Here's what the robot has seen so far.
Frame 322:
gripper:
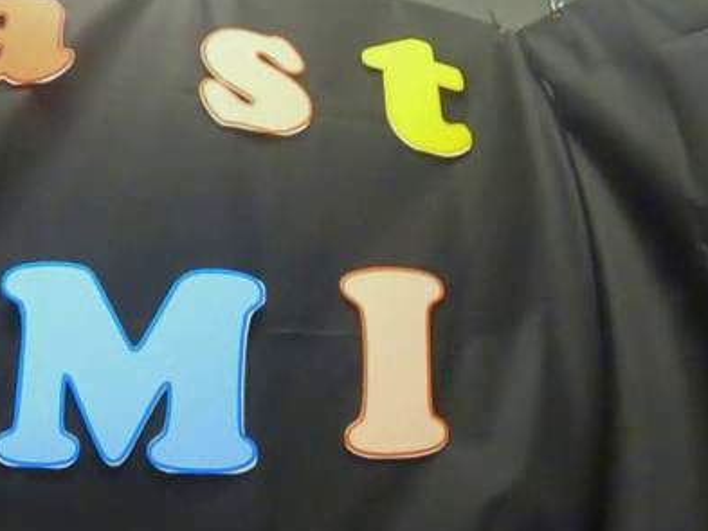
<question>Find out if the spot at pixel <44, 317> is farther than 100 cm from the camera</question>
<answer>no</answer>
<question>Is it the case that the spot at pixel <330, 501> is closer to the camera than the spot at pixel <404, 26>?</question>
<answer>yes</answer>
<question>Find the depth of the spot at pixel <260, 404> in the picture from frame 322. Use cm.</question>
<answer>approximately 70 cm</answer>
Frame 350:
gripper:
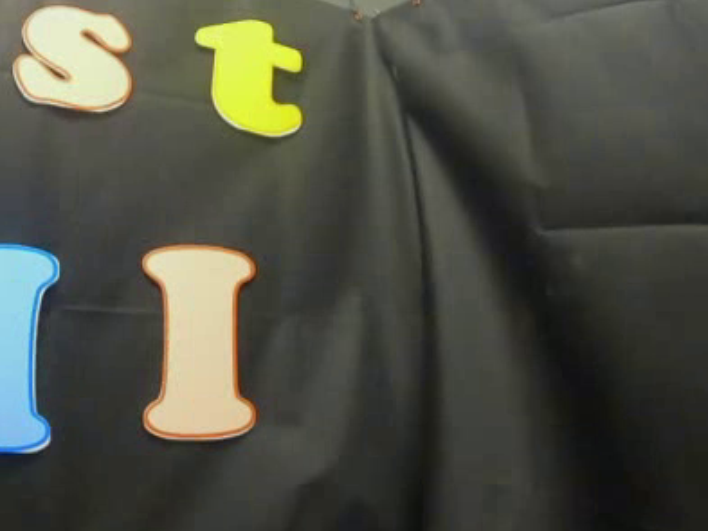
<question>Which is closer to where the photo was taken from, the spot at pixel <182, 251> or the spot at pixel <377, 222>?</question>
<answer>the spot at pixel <182, 251></answer>
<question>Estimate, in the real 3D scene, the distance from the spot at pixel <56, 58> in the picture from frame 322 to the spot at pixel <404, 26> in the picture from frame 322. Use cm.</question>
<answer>approximately 64 cm</answer>
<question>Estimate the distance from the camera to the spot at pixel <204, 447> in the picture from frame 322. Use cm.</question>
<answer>approximately 66 cm</answer>
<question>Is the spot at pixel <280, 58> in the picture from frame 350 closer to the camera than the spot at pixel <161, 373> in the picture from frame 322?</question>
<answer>no</answer>
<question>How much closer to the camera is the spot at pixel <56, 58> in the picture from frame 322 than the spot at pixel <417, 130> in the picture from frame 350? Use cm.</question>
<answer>22 cm</answer>
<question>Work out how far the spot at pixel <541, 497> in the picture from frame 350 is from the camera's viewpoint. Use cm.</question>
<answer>approximately 66 cm</answer>
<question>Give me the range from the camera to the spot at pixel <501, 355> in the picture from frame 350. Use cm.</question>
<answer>approximately 75 cm</answer>
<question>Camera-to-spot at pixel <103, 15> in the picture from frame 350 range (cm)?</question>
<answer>approximately 80 cm</answer>
